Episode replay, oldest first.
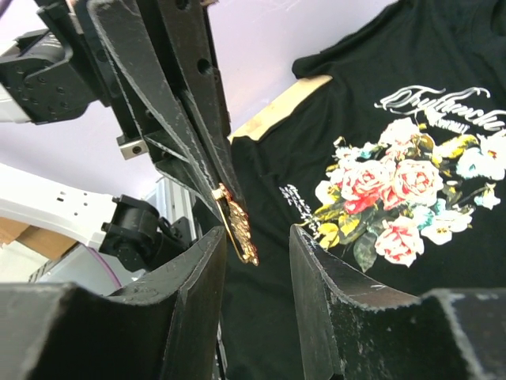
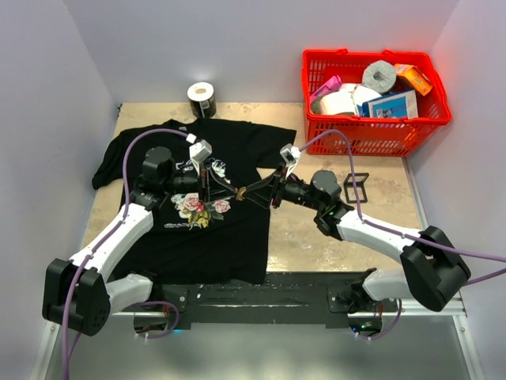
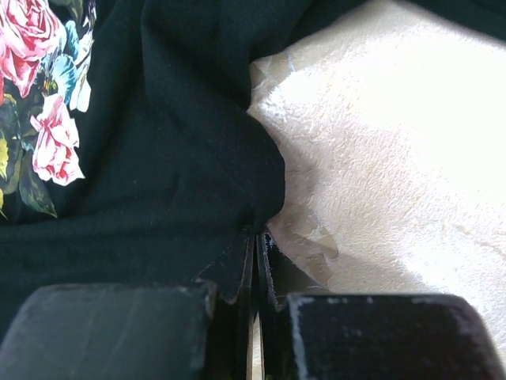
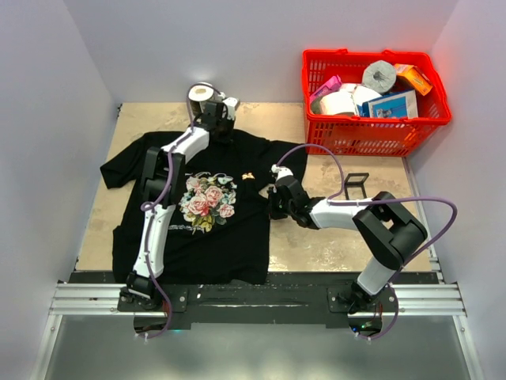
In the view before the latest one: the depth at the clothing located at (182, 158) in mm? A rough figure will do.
Looks like 156 millimetres.

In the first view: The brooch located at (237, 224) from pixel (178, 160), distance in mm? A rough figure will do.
approx 71 millimetres

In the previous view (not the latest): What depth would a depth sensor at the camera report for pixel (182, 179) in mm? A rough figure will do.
Estimated at 158 millimetres.

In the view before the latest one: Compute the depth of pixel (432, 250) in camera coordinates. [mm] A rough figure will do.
The camera is 126 millimetres from pixel (432, 250).

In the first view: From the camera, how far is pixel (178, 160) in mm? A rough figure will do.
199 millimetres or so.

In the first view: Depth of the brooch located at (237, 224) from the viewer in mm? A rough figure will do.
Somewhere near 154 millimetres.

